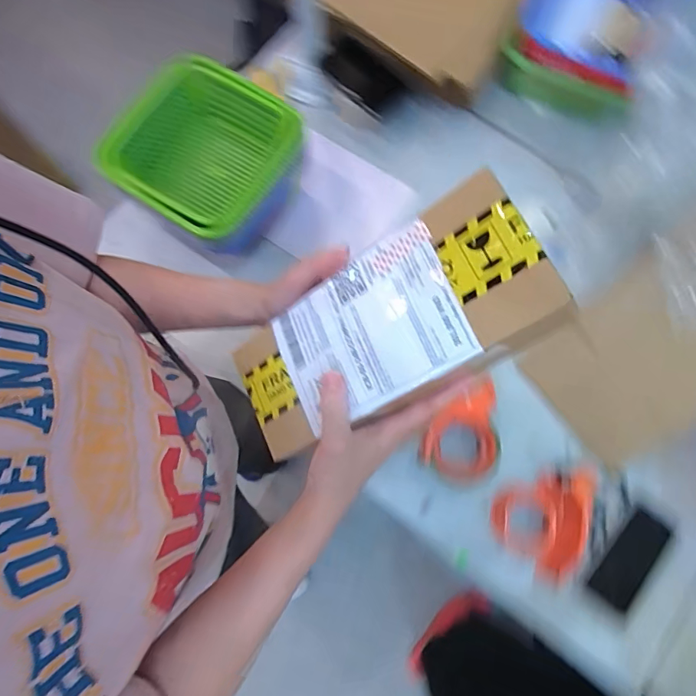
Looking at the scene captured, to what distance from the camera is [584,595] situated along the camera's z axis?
22.96 inches

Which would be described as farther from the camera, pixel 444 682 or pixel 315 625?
pixel 315 625

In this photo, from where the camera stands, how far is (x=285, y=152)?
0.629 metres

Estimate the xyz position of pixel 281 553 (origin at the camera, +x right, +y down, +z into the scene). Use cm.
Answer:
(-4.9, 15.2, 33.1)

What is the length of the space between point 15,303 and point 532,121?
770mm

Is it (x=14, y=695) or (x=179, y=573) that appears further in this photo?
(x=179, y=573)

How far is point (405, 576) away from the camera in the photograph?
1223 millimetres

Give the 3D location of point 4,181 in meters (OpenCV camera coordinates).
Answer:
(-0.444, -0.216, 0.578)

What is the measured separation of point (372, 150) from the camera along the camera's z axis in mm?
752

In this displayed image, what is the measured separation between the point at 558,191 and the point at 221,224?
52.3 cm

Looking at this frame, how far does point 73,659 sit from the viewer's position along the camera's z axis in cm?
21.8

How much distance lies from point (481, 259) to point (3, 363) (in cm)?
27.9

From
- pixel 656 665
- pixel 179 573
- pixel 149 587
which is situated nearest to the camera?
pixel 149 587

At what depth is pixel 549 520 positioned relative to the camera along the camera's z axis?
22.64 inches

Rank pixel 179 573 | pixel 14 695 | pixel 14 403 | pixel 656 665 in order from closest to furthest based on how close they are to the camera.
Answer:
pixel 14 695 → pixel 14 403 → pixel 179 573 → pixel 656 665

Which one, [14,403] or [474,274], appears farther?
[474,274]

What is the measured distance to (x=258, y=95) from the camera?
2.003 feet

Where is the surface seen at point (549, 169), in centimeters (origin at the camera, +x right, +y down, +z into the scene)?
(32.5, -28.9, 72.0)

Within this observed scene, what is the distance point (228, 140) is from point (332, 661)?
1.354 m

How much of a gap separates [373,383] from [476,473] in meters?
0.341

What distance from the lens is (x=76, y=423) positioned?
0.855 feet

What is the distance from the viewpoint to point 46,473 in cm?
23.7

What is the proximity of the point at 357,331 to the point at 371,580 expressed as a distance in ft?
3.752
